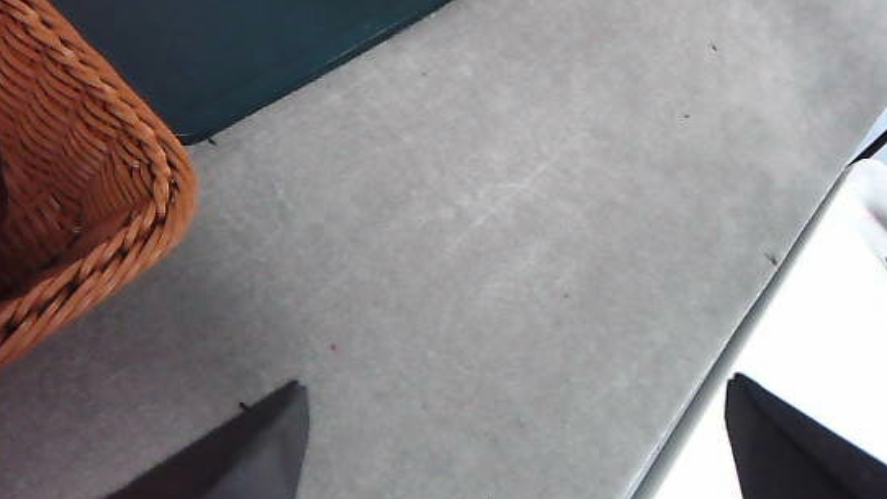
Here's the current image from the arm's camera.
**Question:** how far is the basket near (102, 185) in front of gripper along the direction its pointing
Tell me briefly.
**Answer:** The basket is 160 mm ahead.

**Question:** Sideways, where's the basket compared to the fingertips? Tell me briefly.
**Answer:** For the basket: 156 mm to the left.

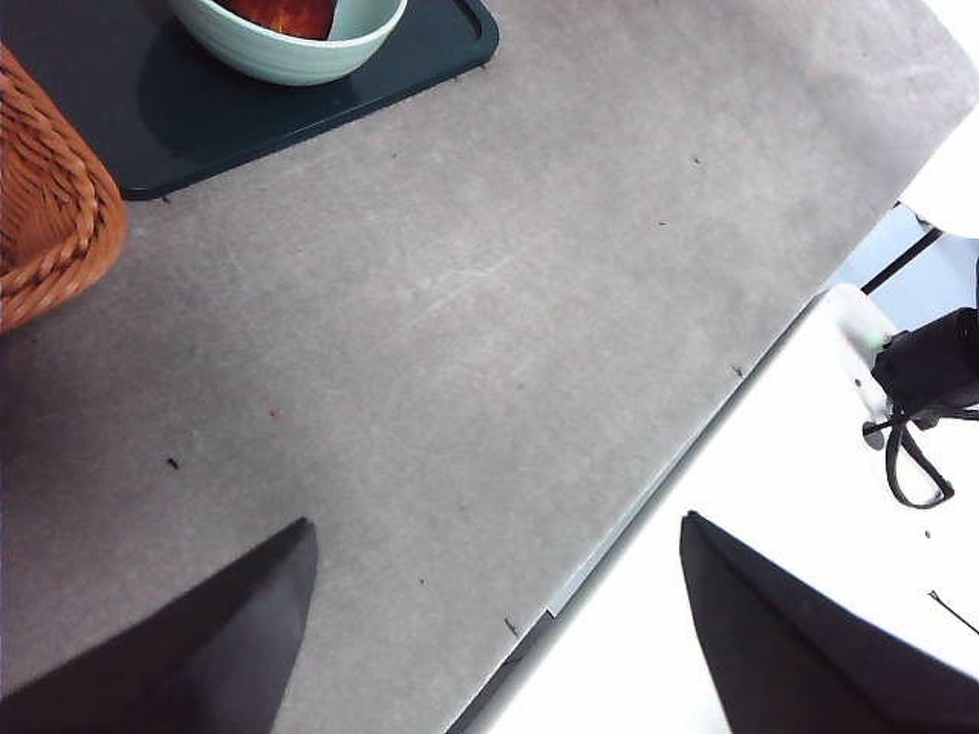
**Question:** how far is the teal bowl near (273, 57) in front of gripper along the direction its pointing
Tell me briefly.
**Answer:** The teal bowl is 245 mm ahead.

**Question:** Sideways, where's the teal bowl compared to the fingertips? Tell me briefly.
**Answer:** For the teal bowl: 106 mm to the left.

